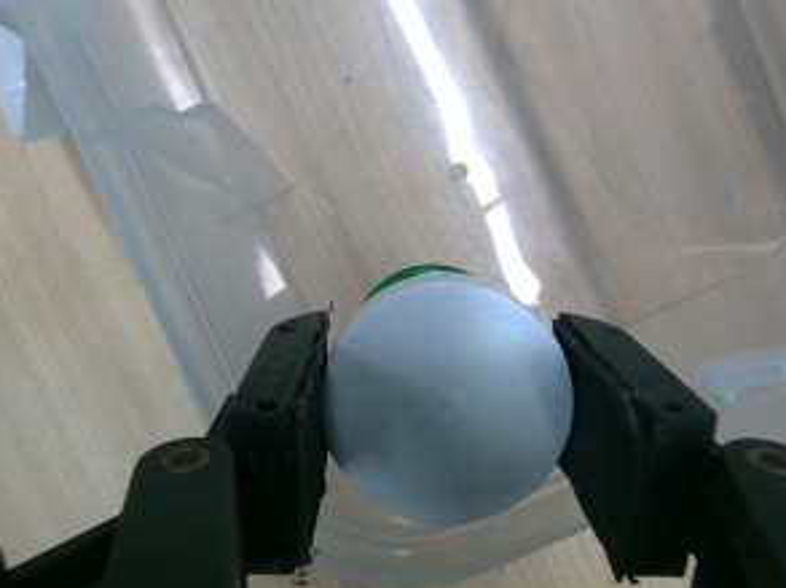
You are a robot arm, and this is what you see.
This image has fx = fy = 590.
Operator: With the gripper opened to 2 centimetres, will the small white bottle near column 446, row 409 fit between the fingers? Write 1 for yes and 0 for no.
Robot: 0
